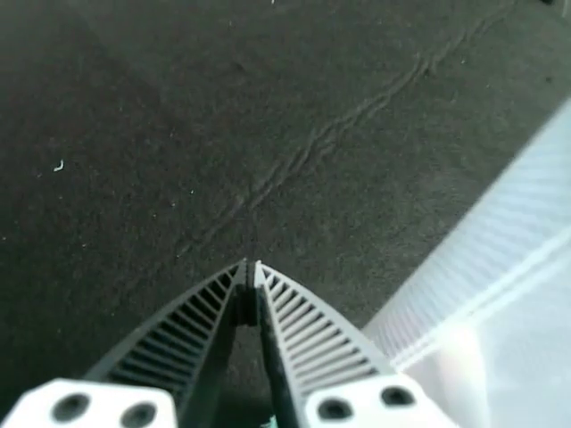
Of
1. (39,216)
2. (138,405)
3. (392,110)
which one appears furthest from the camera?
(392,110)

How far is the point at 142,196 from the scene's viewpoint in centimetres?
23.7

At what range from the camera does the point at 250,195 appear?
0.819 feet

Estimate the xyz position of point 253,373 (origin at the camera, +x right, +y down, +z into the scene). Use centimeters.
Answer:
(-1.2, 8.3, 20.5)

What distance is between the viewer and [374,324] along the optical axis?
22.6cm

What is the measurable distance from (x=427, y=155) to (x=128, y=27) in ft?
0.77

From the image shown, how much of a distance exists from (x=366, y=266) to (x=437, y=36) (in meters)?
0.23

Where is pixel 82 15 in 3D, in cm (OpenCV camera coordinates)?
(-13.8, -13.8, 29.0)

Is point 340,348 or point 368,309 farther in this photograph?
point 368,309

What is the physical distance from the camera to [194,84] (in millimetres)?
281

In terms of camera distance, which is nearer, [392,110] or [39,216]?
[39,216]

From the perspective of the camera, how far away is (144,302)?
210mm

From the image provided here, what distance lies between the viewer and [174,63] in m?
0.29

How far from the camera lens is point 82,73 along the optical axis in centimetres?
26.8

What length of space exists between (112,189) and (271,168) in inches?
3.80

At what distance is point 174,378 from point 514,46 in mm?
411

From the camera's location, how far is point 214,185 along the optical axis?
0.25 meters

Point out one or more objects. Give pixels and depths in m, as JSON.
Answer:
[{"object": "black table", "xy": [179, 107], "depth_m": 0.270}]
